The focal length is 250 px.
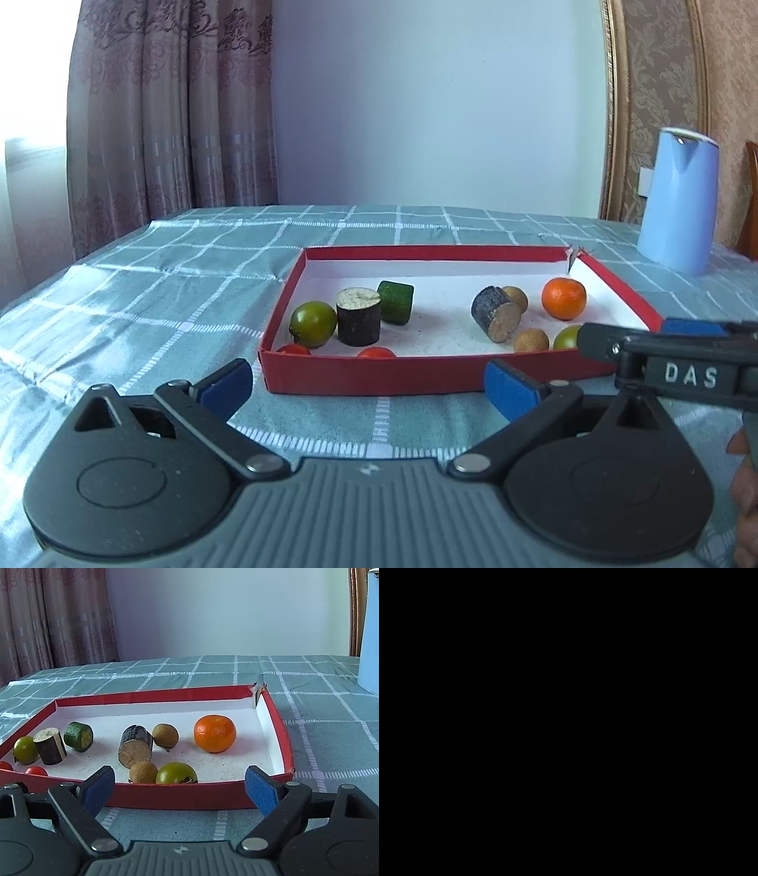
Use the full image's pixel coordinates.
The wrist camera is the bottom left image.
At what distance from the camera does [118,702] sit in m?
0.365

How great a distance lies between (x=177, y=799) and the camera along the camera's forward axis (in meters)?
0.191

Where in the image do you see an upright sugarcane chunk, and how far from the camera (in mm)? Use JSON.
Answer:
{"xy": [50, 746], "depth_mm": 256}

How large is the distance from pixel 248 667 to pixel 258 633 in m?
0.592

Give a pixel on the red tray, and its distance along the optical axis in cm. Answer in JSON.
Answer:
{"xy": [183, 797], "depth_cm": 19.0}

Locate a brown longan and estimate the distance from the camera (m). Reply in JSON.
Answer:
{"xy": [143, 772], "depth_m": 0.218}

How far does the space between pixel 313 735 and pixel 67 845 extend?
11.38 inches

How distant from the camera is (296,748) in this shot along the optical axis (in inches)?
10.30

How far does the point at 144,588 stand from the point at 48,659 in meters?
0.597

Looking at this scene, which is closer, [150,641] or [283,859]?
[283,859]

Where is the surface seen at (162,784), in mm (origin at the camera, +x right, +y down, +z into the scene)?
(-20, 46, 184)

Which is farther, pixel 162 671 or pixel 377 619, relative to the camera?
pixel 162 671

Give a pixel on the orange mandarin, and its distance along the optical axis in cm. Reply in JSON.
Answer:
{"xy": [215, 733], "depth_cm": 25.9}

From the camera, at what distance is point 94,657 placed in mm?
1293

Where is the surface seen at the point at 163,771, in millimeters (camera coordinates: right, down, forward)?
(-21, 41, 207)

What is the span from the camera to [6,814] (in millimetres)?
70

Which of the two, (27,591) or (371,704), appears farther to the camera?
(27,591)

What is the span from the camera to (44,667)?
972 mm

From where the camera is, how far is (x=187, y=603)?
3.679 feet

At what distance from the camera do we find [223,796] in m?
0.187

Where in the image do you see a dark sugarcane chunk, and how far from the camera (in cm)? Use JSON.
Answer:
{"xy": [135, 750], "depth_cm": 24.2}

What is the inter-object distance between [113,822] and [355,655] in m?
0.982

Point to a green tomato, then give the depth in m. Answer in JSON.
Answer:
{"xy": [176, 773], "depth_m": 0.202}
